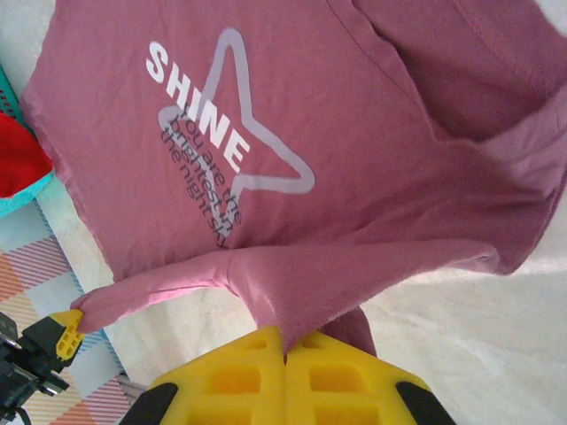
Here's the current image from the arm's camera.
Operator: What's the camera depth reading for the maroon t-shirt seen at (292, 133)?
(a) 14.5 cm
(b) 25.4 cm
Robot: (b) 25.4 cm
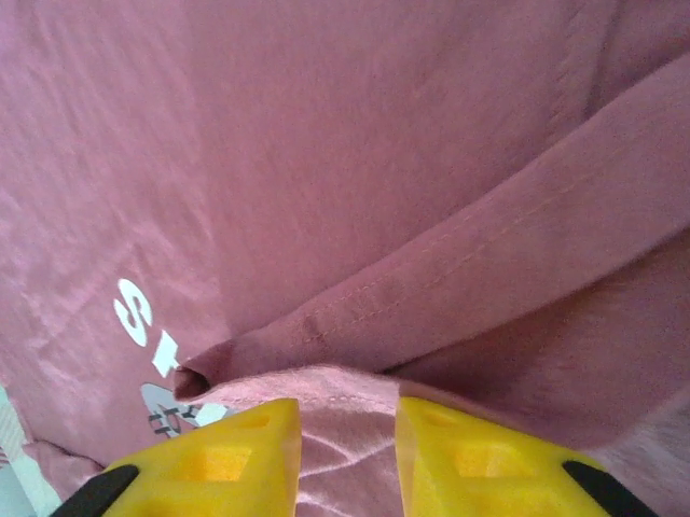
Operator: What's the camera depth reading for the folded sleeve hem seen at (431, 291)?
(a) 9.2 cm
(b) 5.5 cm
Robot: (a) 9.2 cm
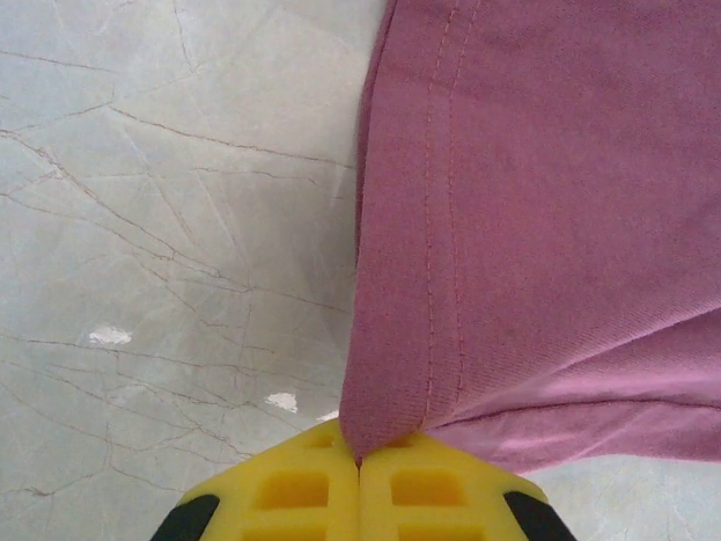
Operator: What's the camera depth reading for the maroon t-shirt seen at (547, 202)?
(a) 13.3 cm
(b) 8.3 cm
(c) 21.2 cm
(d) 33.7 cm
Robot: (a) 13.3 cm
